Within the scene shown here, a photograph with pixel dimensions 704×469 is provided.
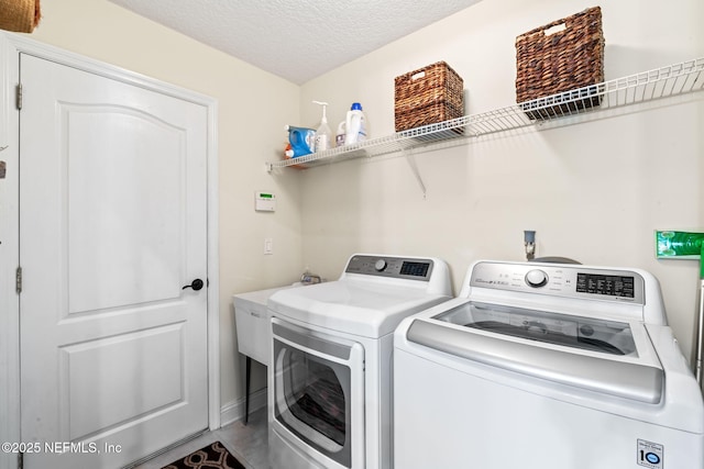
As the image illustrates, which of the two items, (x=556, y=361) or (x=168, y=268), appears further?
(x=168, y=268)

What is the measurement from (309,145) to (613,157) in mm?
1667

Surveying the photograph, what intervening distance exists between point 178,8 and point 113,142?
0.81 meters

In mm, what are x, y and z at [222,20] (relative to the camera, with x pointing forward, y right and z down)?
(1813, -740, -1227)

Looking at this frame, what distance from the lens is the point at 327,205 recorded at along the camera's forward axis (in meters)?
2.42

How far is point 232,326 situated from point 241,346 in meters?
0.17

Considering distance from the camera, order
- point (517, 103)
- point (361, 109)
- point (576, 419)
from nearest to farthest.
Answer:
1. point (576, 419)
2. point (517, 103)
3. point (361, 109)

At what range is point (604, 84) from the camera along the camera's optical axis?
1.10 metres

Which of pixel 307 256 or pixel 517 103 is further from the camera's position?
pixel 307 256

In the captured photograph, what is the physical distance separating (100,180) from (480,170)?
1981 mm

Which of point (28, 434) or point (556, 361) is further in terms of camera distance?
point (28, 434)

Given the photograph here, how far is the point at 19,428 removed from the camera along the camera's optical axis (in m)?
1.44

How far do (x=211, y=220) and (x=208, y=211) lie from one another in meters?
0.06

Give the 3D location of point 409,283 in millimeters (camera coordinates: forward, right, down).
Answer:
(1702, 310, 266)

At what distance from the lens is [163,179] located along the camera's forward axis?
187 cm

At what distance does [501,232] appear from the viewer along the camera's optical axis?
5.22ft

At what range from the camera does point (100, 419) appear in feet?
5.43

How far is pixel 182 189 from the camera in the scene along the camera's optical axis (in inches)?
76.5

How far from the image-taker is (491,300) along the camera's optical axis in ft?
4.48

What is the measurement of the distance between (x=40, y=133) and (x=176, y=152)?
1.94ft

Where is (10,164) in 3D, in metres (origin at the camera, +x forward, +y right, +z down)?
(1.40, -1.51, -0.31)

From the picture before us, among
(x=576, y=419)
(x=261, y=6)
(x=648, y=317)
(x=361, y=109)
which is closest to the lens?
(x=576, y=419)

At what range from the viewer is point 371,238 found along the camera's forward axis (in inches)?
83.8
